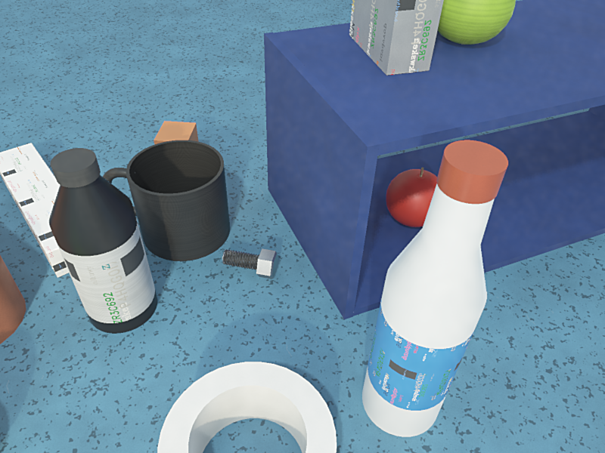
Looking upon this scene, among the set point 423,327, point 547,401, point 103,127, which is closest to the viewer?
point 423,327

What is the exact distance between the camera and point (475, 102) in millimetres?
376

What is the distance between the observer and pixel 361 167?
1.118 feet

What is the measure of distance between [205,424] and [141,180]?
26.1 centimetres

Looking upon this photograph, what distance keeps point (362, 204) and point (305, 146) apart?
0.333 feet

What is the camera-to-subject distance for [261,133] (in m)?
0.681

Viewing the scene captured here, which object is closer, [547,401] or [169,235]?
[547,401]

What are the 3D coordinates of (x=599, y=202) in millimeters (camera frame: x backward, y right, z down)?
(-572, 342, -27)

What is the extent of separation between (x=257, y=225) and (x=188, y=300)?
4.75 inches

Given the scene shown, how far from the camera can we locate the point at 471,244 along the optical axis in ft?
0.845

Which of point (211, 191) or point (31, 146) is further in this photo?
point (31, 146)

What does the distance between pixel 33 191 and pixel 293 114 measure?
291 millimetres

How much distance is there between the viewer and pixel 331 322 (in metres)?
0.447

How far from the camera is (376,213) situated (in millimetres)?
548

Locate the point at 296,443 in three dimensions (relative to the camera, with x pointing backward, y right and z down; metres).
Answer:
(-0.366, -0.005, 0.160)

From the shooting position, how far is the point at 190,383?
399 millimetres

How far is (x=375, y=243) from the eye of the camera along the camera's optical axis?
0.512 meters

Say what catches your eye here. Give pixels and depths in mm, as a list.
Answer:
- bottle (433, 295): 273 mm
- bolt (257, 263): 476 mm
- mug (181, 214): 458 mm
